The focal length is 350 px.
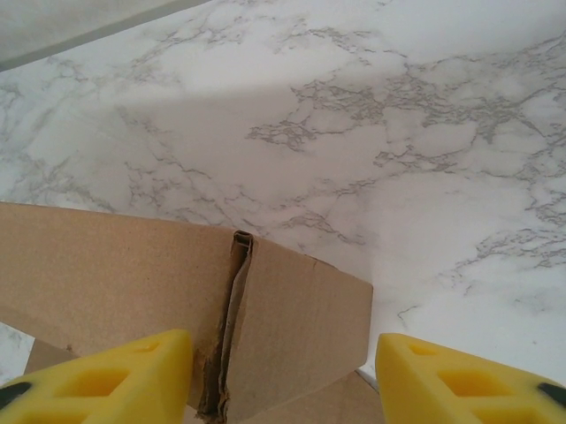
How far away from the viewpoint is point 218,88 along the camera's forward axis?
13.25 inches

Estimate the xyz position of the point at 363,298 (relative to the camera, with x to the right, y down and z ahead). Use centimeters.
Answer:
(4.8, 4.9, 20.5)

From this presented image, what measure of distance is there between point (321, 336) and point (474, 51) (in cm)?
22.0

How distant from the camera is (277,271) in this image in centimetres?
10.8

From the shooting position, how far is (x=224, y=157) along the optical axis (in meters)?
0.312

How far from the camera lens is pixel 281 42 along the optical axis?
31.6 centimetres

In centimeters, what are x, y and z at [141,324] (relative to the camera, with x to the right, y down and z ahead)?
(-4.2, 3.3, 10.3)

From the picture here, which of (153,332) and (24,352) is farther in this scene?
(24,352)

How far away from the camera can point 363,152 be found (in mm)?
255

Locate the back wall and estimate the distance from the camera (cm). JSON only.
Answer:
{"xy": [106, 257], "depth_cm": 11.7}

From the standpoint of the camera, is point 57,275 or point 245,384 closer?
point 245,384

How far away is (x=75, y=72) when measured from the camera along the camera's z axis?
466mm

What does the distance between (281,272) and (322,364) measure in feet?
0.190

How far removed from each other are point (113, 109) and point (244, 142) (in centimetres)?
20.2

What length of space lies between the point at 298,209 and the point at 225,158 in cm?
9.0

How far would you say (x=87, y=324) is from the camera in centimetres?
11.5

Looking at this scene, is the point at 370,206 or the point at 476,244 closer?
the point at 476,244

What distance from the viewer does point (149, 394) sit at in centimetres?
6.5
